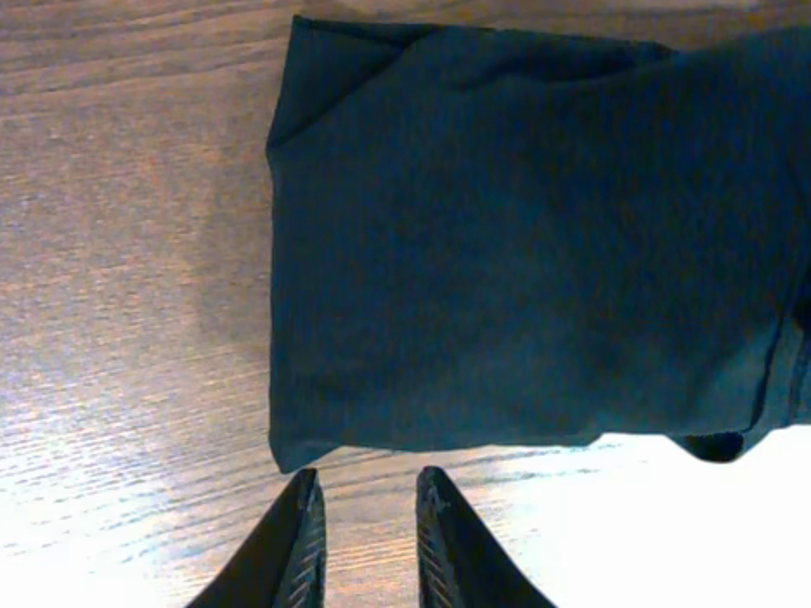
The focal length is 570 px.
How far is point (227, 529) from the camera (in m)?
0.219
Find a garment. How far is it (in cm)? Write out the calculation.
Location: (565, 200)
Edge pixels: (597, 38), (597, 435)
Size in pixels = 435 - 38 = 397 px
True size ≈ 12.2 cm
Distance = focal length · true size / size in pixels = 570 · 12.2 / 397 = 17.5 cm
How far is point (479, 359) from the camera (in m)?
0.163
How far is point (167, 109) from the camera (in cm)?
18.0
